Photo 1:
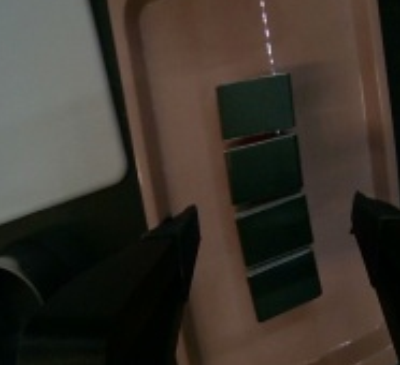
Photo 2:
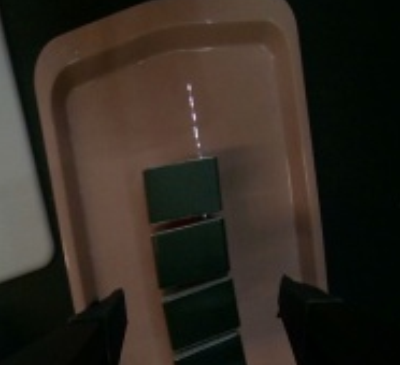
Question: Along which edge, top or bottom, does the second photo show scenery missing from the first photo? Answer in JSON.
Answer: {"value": "top"}

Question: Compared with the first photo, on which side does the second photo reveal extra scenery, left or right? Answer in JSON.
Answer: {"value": "right"}

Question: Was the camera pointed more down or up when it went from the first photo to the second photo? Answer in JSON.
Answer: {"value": "up"}

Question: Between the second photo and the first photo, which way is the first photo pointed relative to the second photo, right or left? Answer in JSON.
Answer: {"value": "left"}

